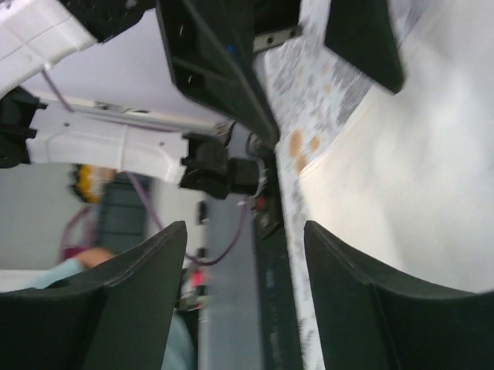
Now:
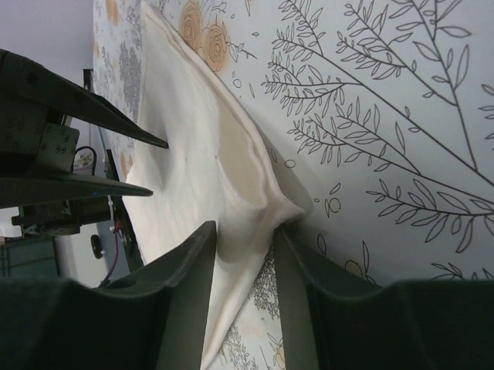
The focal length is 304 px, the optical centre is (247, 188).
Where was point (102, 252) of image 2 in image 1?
[204, 220]
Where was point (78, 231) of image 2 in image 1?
[224, 199]
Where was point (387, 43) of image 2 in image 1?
out of view
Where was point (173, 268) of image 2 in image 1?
on the gripper
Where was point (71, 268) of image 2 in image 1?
[153, 222]
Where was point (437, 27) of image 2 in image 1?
out of view
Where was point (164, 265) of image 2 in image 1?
on the gripper
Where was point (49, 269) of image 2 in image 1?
[137, 216]
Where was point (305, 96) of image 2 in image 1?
out of view
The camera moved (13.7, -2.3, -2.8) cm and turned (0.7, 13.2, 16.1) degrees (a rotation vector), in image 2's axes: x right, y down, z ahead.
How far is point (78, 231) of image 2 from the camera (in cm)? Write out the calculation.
Match in image 1: (224, 199)
Lens distortion: small
Without the rotation = (224, 199) rotated by (-0.7, -13.2, -16.1) degrees = (157, 220)
Disparity in x = 157 - 78 = 79 px
Pixels from centre = 157 - 247 = -90 px
Depth = (focal length × move right - pixels from centre × move ahead) / disparity = (304 × 13.7 - (-90) × (-2.8)) / 79 = (4164.8 - 252) / 79 = 3912.8 / 79 = 49.5 cm
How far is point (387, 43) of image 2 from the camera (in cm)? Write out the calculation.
Match in image 1: out of view, so can't triangulate
Depth ≈ 9.3 cm
